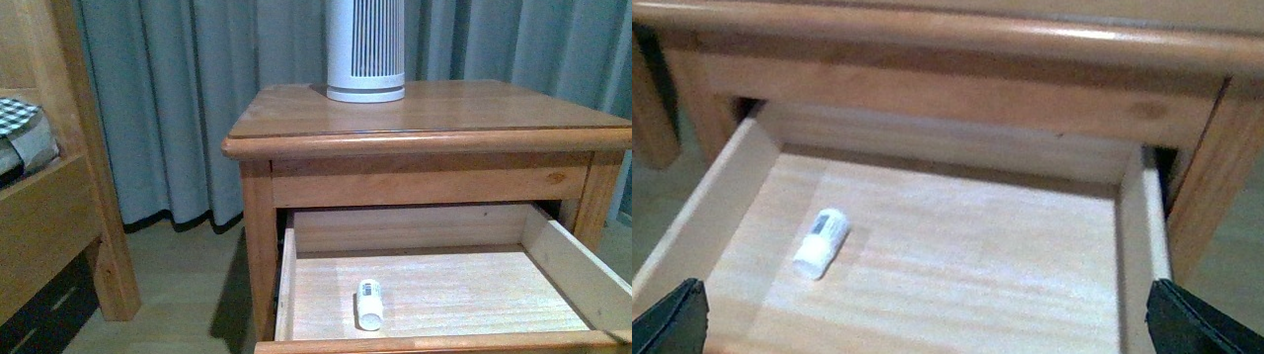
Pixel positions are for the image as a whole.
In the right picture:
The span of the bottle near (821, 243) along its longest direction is 6.2 cm.
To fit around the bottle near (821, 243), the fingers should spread 2.9 cm.
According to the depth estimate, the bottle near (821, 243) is 44.5 cm from the camera.
